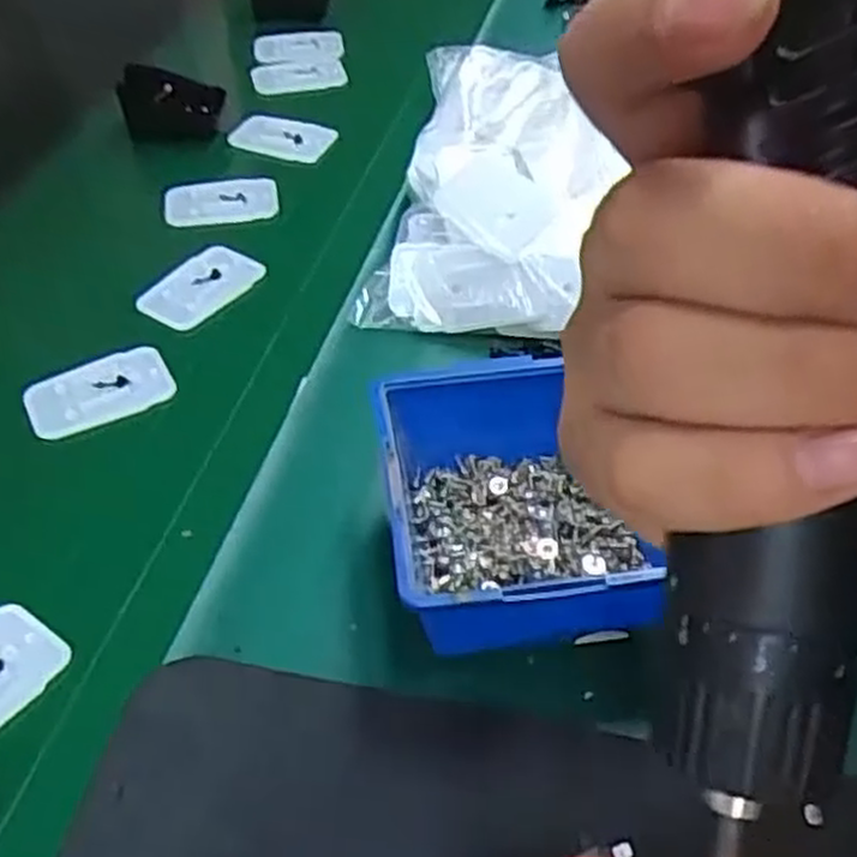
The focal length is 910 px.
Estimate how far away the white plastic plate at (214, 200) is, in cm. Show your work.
Edge pixels: (163, 209), (279, 197)
Physical size ≈ 7.3 cm
Size in the image = √((279 - 163)² + (209 - 197)²) = 117 px
Distance = focal length · physical size / size in the image = 910 · 7.3 / 117 = 56.8 cm
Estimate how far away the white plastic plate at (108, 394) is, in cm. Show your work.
Edge pixels: (28, 420), (169, 370)
Physical size ≈ 7.5 cm
Size in the image = √((169 - 28)² + (420 - 370)²) = 150 px
Distance = focal length · physical size / size in the image = 910 · 7.5 / 150 = 45.5 cm
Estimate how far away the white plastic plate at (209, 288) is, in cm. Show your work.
Edge pixels: (153, 319), (246, 255)
Physical size ≈ 6.4 cm
Size in the image = √((246 - 153)² + (319 - 255)²) = 113 px
Distance = focal length · physical size / size in the image = 910 · 6.4 / 113 = 51.5 cm
